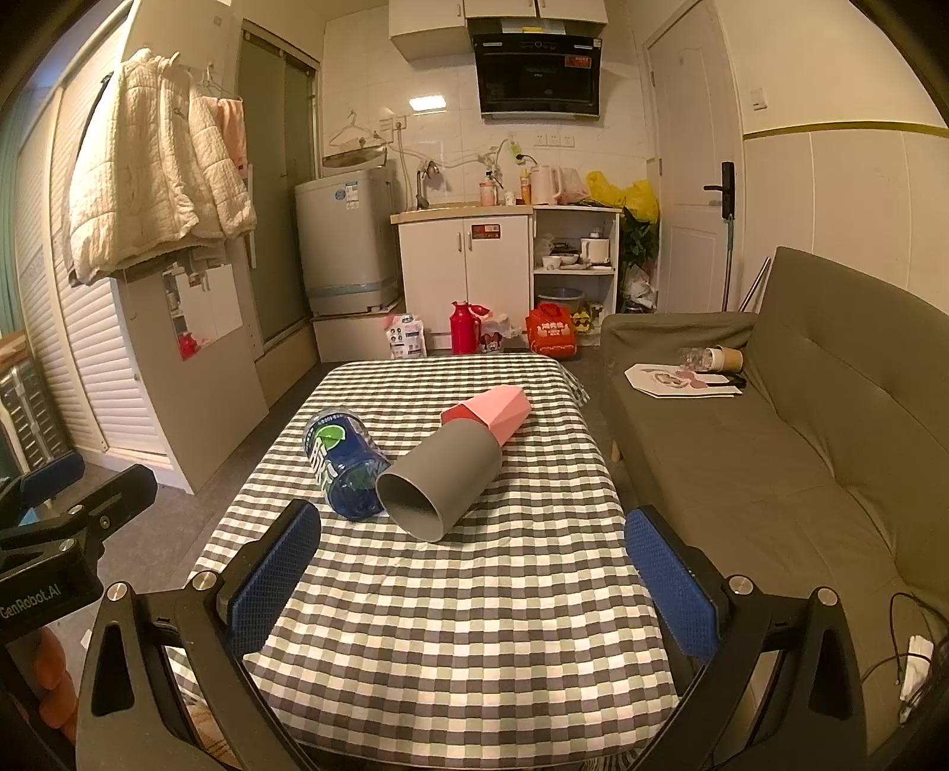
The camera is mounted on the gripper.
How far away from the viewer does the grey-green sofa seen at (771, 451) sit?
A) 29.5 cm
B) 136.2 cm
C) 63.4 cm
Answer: C) 63.4 cm
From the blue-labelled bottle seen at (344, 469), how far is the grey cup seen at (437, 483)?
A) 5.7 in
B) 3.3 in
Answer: B) 3.3 in
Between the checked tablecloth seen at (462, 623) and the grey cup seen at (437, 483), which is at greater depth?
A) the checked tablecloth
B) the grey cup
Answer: B) the grey cup
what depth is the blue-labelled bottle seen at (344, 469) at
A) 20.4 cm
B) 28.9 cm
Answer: B) 28.9 cm
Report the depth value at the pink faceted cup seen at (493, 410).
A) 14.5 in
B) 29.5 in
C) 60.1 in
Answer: A) 14.5 in
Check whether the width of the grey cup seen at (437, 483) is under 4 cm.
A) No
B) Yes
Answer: A) No
